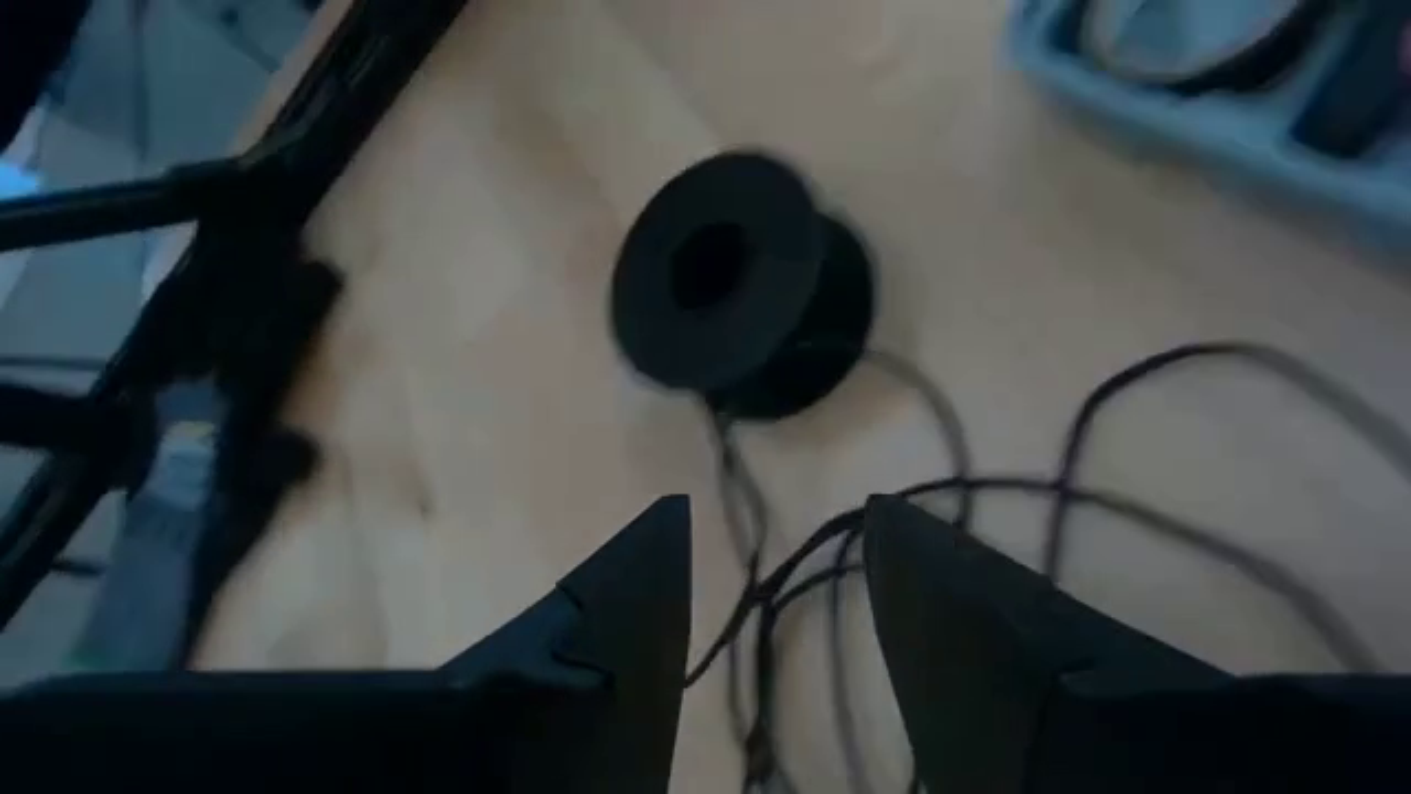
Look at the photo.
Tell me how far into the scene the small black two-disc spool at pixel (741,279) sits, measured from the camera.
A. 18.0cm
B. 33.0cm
A
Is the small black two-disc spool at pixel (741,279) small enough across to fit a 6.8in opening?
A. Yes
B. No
A
